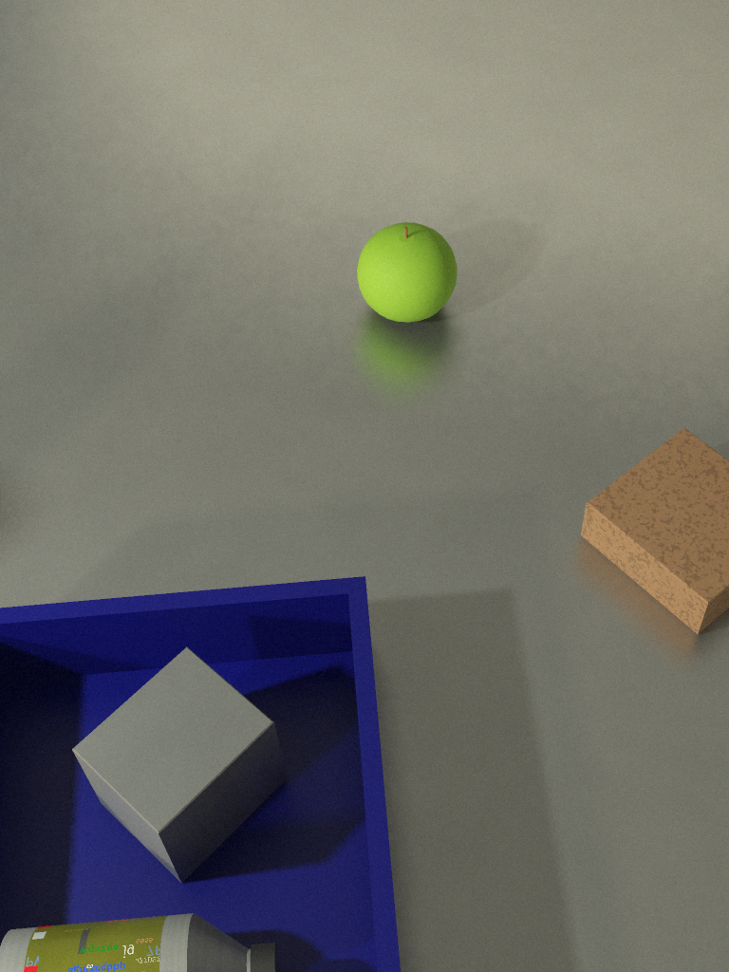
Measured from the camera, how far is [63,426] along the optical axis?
94.9 centimetres

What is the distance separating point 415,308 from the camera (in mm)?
959

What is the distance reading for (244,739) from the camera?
697mm

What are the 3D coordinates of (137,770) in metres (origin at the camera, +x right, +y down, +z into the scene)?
(-0.126, 0.158, 0.689)

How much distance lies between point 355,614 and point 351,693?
0.07 meters

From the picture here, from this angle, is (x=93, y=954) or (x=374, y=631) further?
(x=374, y=631)

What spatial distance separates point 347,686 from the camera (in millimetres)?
802

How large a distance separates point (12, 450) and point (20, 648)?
0.679ft

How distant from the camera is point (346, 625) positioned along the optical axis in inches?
31.09

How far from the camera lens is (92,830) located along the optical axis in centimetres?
75.1

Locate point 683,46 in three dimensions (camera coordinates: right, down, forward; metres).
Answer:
(0.311, -0.428, 1.206)

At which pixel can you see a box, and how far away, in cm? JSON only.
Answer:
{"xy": [670, 528], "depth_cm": 82.1}

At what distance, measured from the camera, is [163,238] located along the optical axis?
1072mm

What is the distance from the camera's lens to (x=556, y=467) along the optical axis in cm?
90.5

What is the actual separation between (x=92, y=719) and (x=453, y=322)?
42.5 cm

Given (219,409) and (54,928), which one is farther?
(219,409)

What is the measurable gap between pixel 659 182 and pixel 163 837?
2.356ft

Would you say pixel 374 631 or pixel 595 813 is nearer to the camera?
pixel 595 813
